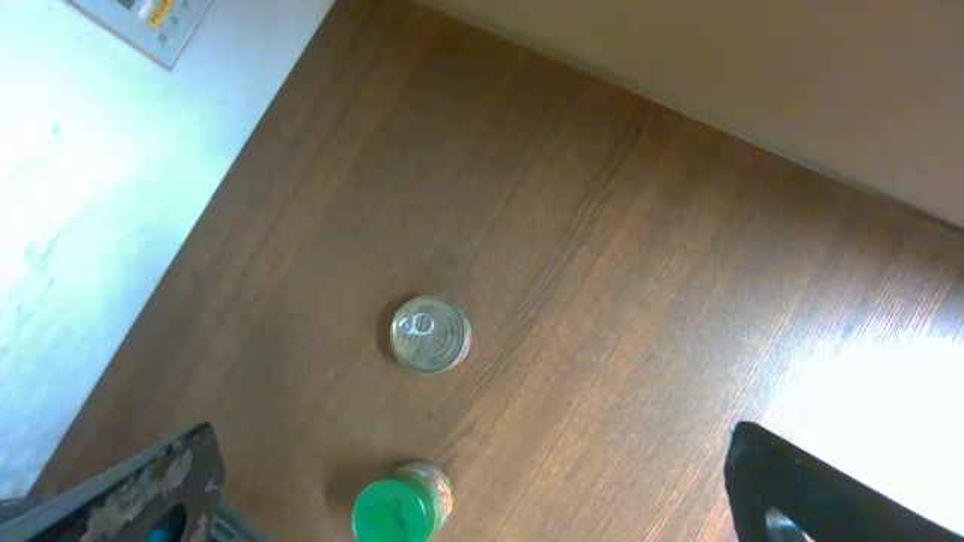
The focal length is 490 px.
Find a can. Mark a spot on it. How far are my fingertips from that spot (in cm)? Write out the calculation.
Where the fingertips would meet: at (476, 448), depth ≈ 9.5 cm
Can: at (430, 322), depth ≈ 47.6 cm
Forward = object depth − fingertip depth = 47.6 − 9.5 = 38.1 cm
Right of the fingertips ≈ -4.6 cm
Down from the fingertips ≈ 1.7 cm
Distance = √(forward² + right² + down²) = √(38.1² + (-4.6)² + 1.7²) = 38.4 cm
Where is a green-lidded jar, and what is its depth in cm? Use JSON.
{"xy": [402, 505], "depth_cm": 39.9}
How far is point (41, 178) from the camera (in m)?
0.433
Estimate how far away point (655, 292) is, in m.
0.466
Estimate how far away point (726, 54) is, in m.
0.396
